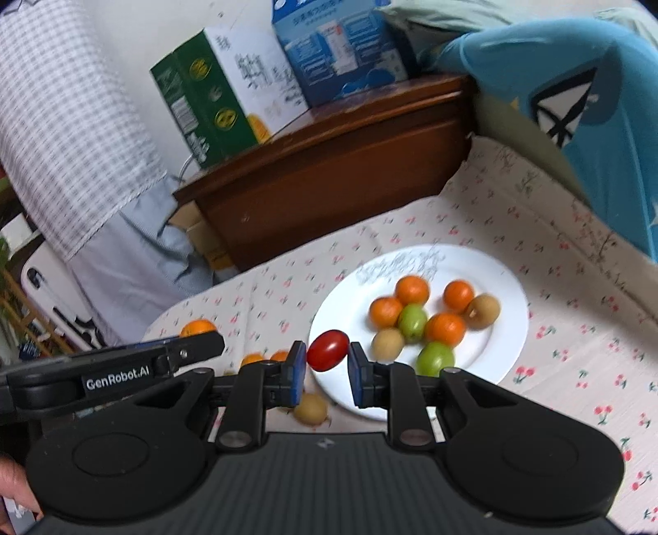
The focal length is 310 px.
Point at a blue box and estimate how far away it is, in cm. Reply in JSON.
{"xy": [339, 45], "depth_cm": 48.7}
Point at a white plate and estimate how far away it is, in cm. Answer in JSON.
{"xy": [490, 352], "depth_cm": 21.2}
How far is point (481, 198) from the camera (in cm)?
35.1
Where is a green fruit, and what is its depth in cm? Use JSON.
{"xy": [435, 357], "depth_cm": 20.9}
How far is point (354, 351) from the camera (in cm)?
12.6
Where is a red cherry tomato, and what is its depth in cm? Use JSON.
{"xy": [327, 350], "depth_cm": 14.3}
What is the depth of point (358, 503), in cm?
4.0
